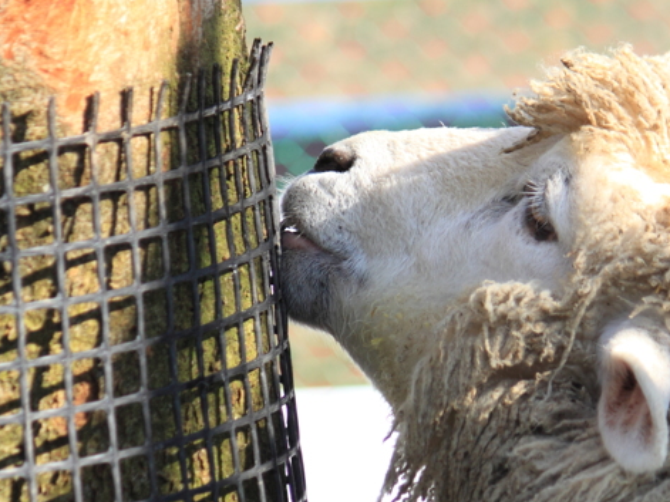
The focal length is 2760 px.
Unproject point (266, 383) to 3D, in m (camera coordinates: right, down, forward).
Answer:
(-0.08, 0.16, 3.27)

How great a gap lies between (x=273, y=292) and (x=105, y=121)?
572 millimetres

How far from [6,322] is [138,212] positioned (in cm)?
21

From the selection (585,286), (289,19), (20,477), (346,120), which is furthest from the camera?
(346,120)

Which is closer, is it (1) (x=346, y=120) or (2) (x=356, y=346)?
(2) (x=356, y=346)

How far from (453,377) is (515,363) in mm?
124

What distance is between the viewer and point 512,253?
3597 millimetres

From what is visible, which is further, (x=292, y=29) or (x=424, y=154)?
(x=292, y=29)

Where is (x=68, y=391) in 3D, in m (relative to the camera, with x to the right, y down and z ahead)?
(-0.27, 0.14, 2.80)

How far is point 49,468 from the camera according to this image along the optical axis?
2765 mm

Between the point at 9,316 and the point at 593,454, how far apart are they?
2.71ft

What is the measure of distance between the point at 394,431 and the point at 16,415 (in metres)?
1.14

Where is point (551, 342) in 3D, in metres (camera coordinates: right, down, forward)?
(0.27, 0.11, 3.39)

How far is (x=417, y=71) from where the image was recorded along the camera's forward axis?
29.1 ft

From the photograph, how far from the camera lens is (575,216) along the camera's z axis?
349 centimetres

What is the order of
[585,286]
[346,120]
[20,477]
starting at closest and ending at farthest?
1. [20,477]
2. [585,286]
3. [346,120]

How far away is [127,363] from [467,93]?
6.11 m

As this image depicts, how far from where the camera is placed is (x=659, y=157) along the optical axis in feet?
11.6

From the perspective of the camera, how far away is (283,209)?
3854 mm

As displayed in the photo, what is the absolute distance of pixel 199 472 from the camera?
3033 mm

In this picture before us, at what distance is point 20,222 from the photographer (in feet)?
9.10

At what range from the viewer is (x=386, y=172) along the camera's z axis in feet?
12.7

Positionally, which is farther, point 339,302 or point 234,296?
point 339,302
